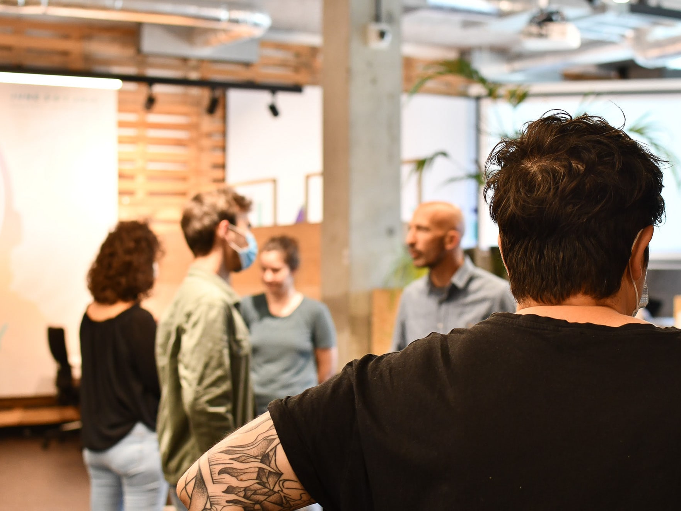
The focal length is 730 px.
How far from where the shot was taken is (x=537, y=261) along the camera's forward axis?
3.05ft

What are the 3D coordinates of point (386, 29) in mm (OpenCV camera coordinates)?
(266, -1297, 4192)

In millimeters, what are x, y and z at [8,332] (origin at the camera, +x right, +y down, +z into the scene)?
(-3143, 733, 6985)

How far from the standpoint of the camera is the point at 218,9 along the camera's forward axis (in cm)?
606

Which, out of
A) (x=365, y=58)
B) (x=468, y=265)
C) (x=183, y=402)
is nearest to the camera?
(x=183, y=402)

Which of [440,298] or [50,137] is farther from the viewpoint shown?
[50,137]

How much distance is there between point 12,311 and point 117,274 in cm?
498

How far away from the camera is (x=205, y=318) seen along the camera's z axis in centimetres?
206

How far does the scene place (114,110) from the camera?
7432mm

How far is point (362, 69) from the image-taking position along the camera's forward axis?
14.0 ft

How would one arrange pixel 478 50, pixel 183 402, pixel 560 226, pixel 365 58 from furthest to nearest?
1. pixel 478 50
2. pixel 365 58
3. pixel 183 402
4. pixel 560 226

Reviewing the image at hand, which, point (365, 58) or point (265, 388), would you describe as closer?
point (265, 388)

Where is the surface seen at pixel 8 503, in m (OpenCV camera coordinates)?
(-2.20, 1.65, 4.90)

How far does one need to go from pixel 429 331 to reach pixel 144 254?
1.16 metres

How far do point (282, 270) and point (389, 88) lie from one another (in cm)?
149

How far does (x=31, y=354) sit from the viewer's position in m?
7.06

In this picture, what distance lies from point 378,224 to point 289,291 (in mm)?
1041

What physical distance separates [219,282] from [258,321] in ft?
3.67

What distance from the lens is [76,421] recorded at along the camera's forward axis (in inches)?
270

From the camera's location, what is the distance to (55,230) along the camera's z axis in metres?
7.14

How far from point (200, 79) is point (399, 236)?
406 centimetres

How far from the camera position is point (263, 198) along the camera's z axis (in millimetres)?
7905

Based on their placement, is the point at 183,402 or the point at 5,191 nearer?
the point at 183,402
